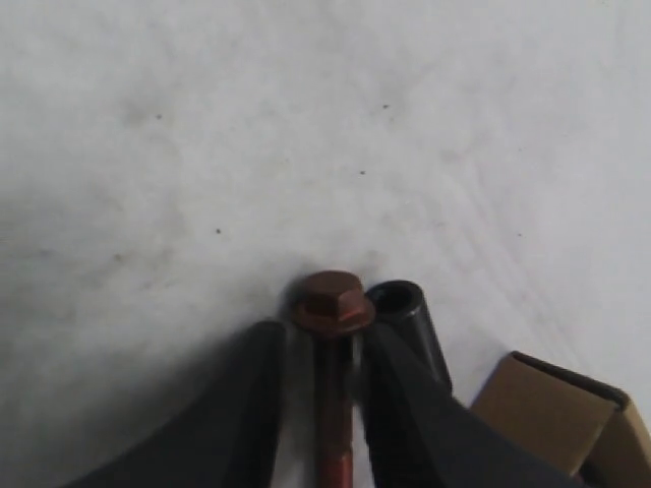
* **estimated depth of the brown bolt located at 333,301:** 0.11 metres
* **the cardboard box located at 539,412 ↔ the brown bolt located at 333,301 distance:** 0.09 metres
* **Distance (the loose black sleeve located at 412,316, the spot at pixel 494,315):** 0.06 metres
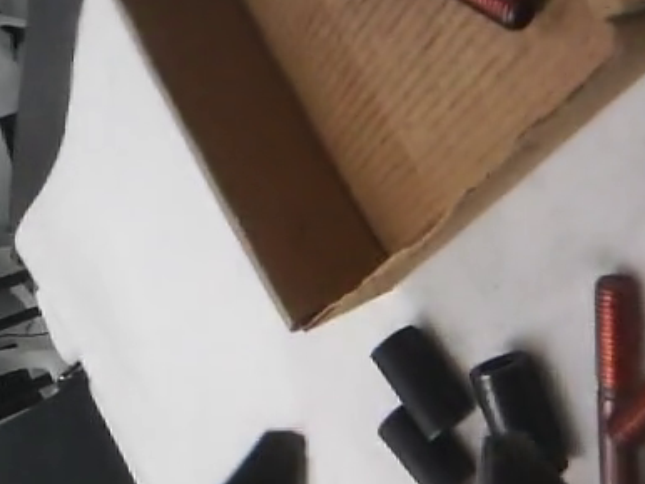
* **estimated depth of the spot at pixel 0,87:** 1.85 metres
* **the spot at pixel 428,322 ↔ the spot at pixel 0,87 distance:** 1.79 metres
* **Distance (the spot at pixel 241,426, the spot at pixel 66,216):** 0.20 metres
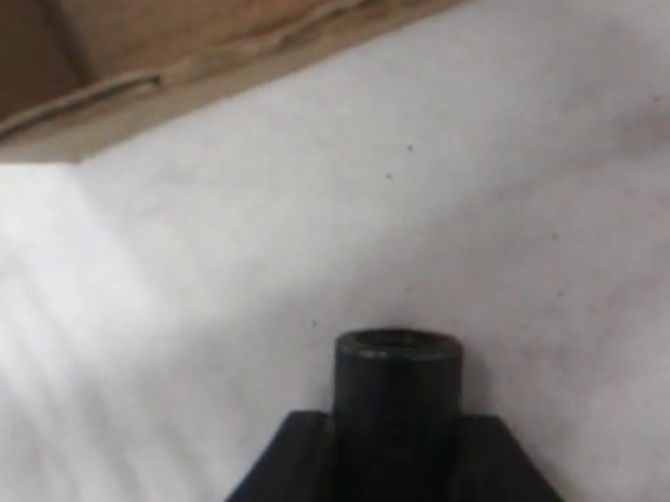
* **estimated depth of the spot at pixel 647,221:** 0.11 metres
* **the cardboard box located at 32,135 ↔ the short black sleeve located at 399,381 distance:** 0.05 metres
* **Distance (the spot at pixel 307,443, the spot at pixel 521,201):** 0.04 metres
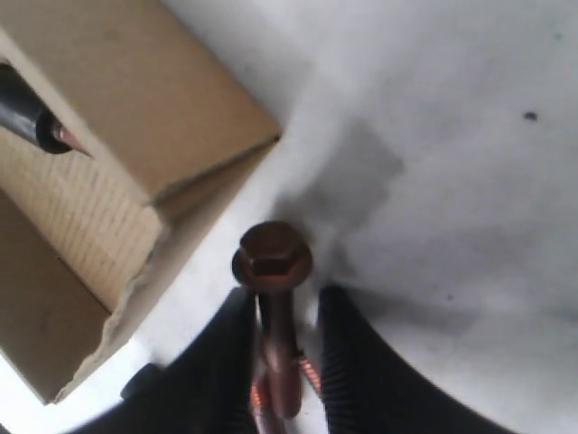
* **estimated depth of the bolt located at 273,262:** 0.10 metres
* **the bolt located at 273,262 ↔ the spot at pixel 556,222 distance:** 0.06 metres
* **Distance (the spot at pixel 531,172, the spot at pixel 409,347):** 0.05 metres
